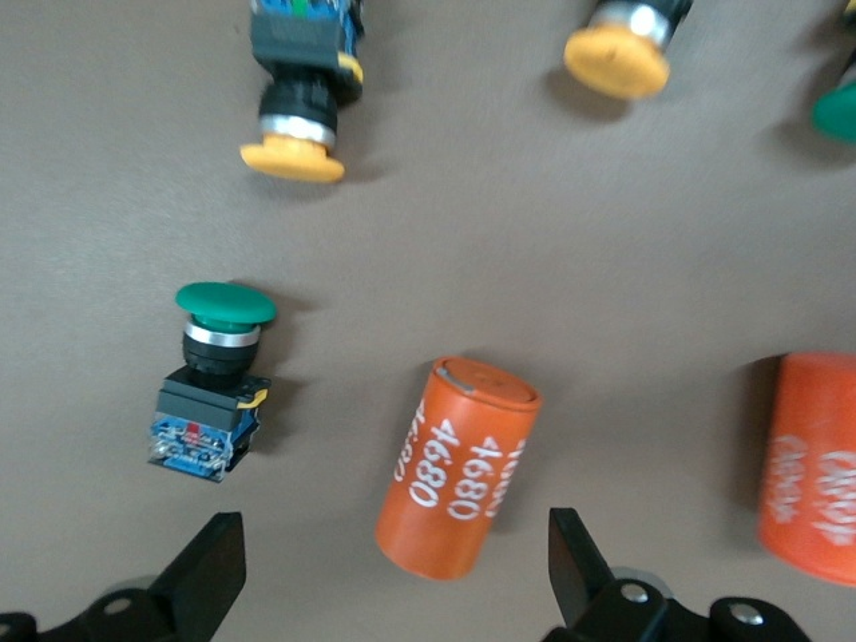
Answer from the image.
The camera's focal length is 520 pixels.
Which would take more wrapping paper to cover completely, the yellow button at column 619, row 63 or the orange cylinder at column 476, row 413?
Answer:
The orange cylinder
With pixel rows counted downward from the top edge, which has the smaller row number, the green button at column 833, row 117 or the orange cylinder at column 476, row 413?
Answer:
The green button
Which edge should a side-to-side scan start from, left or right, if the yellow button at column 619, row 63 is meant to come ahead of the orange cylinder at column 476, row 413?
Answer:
Right
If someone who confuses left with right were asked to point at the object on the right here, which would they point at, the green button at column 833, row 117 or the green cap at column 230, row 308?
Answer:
The green cap
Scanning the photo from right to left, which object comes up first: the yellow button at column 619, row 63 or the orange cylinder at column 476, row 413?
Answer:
The yellow button
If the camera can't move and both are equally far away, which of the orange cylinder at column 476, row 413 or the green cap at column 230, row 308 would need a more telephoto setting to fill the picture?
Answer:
The green cap
